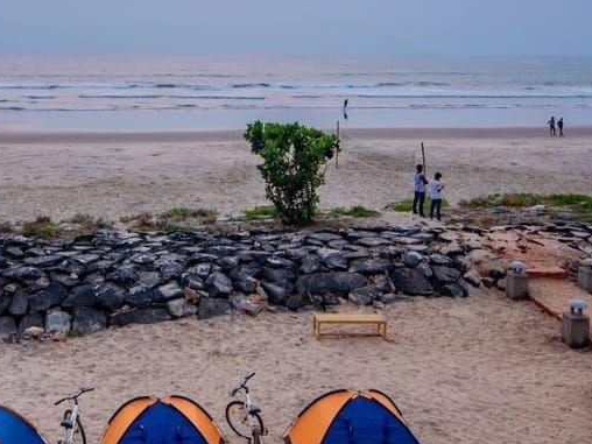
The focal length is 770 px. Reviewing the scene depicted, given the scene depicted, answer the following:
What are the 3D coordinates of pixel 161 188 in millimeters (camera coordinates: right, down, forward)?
(-4648, -1157, 25974)

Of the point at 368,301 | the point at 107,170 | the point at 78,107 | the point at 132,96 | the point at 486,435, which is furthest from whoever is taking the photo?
the point at 132,96

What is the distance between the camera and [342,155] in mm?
34350

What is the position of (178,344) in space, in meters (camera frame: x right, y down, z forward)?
(-1.95, 1.97, 12.69)

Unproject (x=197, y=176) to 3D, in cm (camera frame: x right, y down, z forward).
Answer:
(-375, -172, 2861)

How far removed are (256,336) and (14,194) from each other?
46.6ft

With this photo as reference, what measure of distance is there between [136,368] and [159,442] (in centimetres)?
367

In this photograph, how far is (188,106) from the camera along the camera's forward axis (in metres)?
59.0

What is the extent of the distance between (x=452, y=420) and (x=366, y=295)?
459 centimetres

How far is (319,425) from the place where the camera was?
8.82 metres

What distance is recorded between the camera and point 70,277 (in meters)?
13.9

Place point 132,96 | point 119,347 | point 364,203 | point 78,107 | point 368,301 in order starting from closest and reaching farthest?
1. point 119,347
2. point 368,301
3. point 364,203
4. point 78,107
5. point 132,96

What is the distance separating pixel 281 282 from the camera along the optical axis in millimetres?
14876

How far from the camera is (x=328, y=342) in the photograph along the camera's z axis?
43.2ft

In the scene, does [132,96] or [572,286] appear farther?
[132,96]

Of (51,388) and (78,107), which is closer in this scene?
(51,388)

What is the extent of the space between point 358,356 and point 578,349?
3513 mm

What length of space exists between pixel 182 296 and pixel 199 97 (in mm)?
55039

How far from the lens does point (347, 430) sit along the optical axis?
857 cm

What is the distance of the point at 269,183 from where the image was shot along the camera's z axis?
20.7 meters

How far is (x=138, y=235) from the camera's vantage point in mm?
17801

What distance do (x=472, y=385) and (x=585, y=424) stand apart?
157cm

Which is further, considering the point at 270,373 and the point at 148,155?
the point at 148,155
